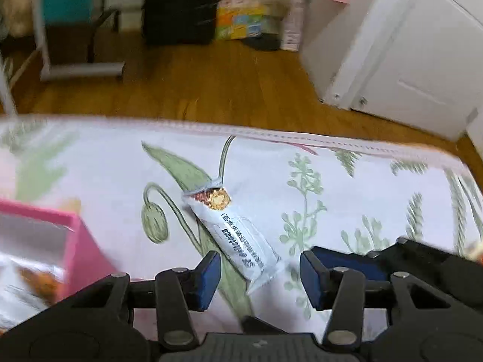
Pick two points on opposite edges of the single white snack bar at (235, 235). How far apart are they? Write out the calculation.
Actual size ~ 9.1 cm
Endpoints: (200, 187), (263, 274)
Size in pixels = sqrt((263 - 200)**2 + (274 - 187)**2) = 107 px
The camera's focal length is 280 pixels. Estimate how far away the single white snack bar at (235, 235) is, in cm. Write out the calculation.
Depth = focal length * actual size / size in pixels = 280 * 9.1 / 107 = 23.8 cm
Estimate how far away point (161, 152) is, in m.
0.29
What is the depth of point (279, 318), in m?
0.22
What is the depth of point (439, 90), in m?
1.13
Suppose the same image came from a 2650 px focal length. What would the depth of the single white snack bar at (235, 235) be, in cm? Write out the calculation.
Depth = focal length * actual size / size in pixels = 2650 * 9.1 / 107 = 225.4 cm
